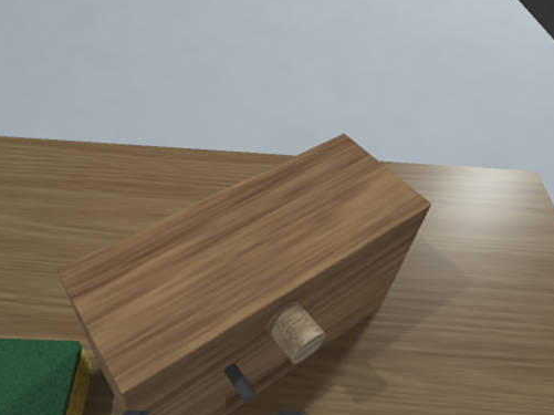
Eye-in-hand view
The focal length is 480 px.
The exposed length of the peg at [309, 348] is 21 mm.
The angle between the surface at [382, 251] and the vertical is 0 deg.
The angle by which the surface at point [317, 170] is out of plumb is 90 deg.
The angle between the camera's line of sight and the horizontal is 48 deg.
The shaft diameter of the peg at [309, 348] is 21 mm.
